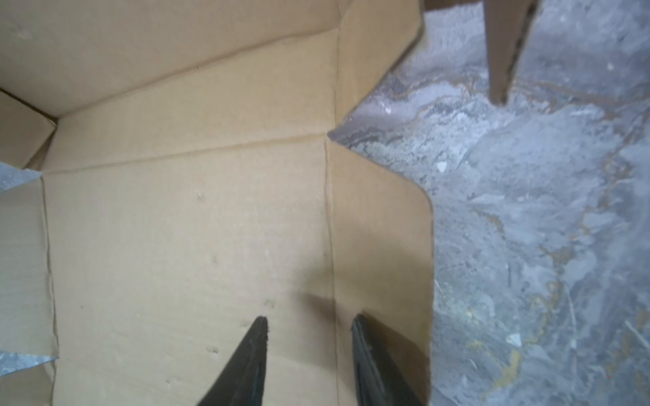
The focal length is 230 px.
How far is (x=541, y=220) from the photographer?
0.11 m

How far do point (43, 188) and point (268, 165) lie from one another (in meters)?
0.24

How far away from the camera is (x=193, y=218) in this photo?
140mm

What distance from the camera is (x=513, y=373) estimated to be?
0.351ft

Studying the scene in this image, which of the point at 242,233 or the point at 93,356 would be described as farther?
the point at 93,356

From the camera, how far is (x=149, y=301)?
0.16 metres

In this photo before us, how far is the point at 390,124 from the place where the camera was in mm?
143

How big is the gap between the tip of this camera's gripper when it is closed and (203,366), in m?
0.10

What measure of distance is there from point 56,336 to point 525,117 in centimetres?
39.6

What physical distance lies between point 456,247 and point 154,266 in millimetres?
190

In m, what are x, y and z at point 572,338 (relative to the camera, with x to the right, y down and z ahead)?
(0.118, 0.059, 0.102)

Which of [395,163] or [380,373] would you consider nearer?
[380,373]

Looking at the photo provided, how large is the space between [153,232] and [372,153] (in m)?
0.15

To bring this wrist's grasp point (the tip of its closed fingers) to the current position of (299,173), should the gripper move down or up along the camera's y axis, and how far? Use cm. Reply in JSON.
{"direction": "up", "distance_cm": 6.3}

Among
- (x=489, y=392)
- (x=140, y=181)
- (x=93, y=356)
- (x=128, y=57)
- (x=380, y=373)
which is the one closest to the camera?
(x=380, y=373)

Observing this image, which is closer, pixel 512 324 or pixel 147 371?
pixel 512 324

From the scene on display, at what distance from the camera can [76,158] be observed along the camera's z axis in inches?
7.26

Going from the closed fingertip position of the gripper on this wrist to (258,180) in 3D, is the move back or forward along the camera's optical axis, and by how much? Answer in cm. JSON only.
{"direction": "forward", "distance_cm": 2.8}

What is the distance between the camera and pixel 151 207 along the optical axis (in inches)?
6.04

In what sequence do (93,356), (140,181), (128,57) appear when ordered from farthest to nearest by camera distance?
(93,356)
(140,181)
(128,57)

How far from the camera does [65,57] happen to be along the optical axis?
0.14 metres

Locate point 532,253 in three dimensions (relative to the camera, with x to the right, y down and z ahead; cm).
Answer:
(11.0, 2.5, 11.1)

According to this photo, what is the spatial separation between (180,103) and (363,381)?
16.1 centimetres

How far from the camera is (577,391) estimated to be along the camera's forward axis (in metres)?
0.10

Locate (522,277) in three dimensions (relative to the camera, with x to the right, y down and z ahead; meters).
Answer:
(0.105, 0.036, 0.111)

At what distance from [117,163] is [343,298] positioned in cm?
17.8

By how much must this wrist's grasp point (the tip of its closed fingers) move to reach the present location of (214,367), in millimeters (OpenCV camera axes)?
(-58, 49, 47)
